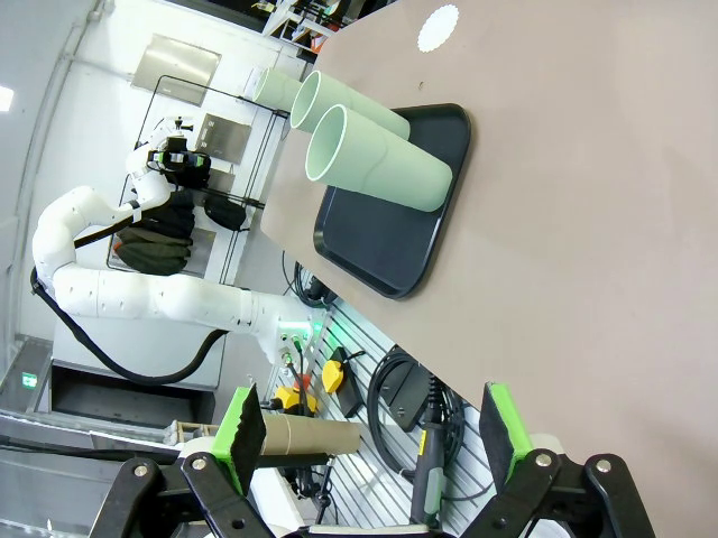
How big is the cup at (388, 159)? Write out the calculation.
Real size ≈ 17.0 cm
Edge pixels: (311, 138), (451, 176)
Size in the image = √((451 - 311)² + (176 - 138)²) = 145 px
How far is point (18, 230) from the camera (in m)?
3.130
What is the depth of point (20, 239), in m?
3.190
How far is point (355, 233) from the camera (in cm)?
64.4
